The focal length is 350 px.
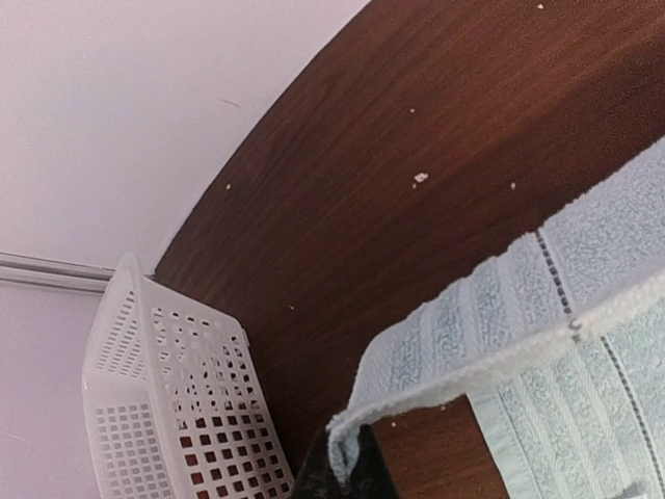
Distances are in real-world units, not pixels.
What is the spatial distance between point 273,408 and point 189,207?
0.846ft

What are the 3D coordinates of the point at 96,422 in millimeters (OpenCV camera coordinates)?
(-276, 182, 297)

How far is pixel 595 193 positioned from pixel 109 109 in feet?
1.202

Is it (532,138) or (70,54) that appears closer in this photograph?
(532,138)

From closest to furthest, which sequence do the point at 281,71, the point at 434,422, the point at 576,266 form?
1. the point at 576,266
2. the point at 434,422
3. the point at 281,71

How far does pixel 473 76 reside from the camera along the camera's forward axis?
0.180 m

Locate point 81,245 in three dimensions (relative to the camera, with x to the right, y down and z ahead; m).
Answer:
(-0.340, -0.019, 0.370)

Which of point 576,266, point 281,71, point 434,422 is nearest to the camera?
point 576,266

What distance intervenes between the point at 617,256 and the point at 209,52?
1.055 feet

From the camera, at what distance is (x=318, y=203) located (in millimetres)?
247

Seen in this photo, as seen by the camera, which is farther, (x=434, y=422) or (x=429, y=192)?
(x=429, y=192)

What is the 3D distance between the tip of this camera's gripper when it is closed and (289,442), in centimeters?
16.6

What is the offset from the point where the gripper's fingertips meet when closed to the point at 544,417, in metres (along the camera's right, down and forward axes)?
(0.096, 0.022, 0.043)

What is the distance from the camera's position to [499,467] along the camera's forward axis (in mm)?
141

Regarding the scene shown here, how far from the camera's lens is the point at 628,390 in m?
0.114

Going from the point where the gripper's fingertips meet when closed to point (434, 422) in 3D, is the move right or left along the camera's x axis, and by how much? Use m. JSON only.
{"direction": "right", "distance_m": 0.049}

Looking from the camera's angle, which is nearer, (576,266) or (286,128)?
(576,266)

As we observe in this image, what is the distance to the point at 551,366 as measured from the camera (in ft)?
0.463

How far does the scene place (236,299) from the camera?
0.297m

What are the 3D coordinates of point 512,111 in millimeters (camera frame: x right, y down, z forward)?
(93, -80, 162)

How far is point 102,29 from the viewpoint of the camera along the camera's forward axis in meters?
0.189

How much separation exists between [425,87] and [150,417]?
42.5cm

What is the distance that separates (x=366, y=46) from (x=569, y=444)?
0.964ft

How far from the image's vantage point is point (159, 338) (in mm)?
185

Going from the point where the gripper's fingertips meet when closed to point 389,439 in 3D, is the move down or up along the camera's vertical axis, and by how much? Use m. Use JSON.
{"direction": "down", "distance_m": 0.050}

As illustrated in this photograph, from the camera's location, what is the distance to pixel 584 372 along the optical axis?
0.428 ft

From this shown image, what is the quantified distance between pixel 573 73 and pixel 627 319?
0.128 metres
